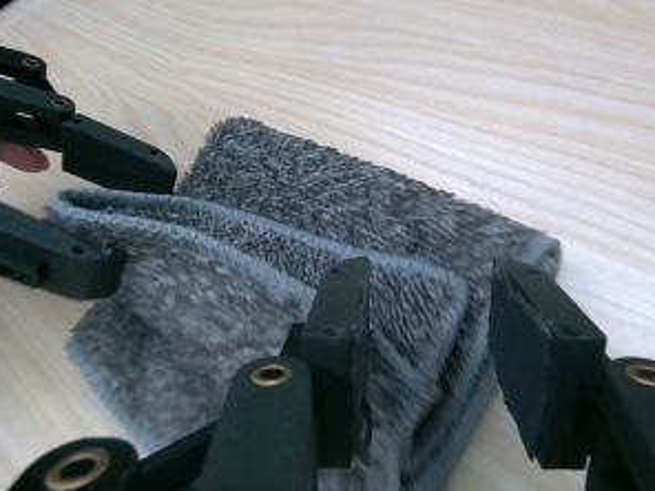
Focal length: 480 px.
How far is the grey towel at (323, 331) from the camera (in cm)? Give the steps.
Actual size ≈ 16.4 cm
Endpoints: (51, 208), (485, 404)
Size in the image = √((485 - 51)² + (404 - 208)²) = 476 px
Depth = focal length · actual size / size in the image = 480 · 16.4 / 476 = 16.5 cm
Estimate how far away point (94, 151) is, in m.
0.179
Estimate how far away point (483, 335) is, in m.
0.146
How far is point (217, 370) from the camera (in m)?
0.155
